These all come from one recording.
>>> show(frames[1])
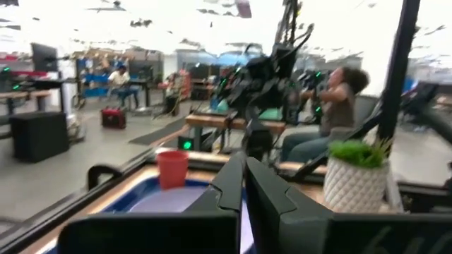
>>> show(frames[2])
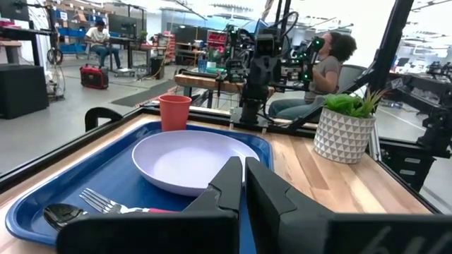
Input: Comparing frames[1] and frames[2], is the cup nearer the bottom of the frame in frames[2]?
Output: no
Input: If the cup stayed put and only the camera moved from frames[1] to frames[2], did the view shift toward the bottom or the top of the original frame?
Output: the bottom
